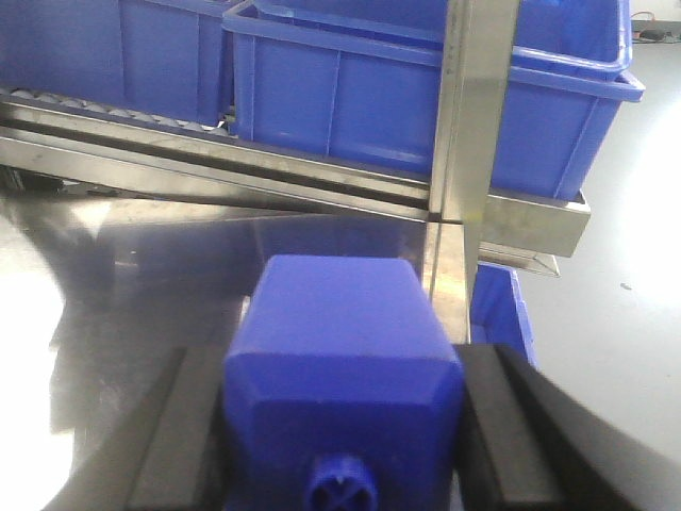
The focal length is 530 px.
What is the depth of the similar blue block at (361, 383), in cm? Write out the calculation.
Physical span ≈ 4.2 cm
Edge pixels: (225, 383), (462, 383)
Span in pixels = 462 − 225 = 237 px
Depth = focal length × physical span ÷ span in pixels = 530 × 4.2 ÷ 237 = 9.4 cm
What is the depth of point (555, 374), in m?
1.359
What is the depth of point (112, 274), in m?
0.529
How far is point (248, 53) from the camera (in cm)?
63.0
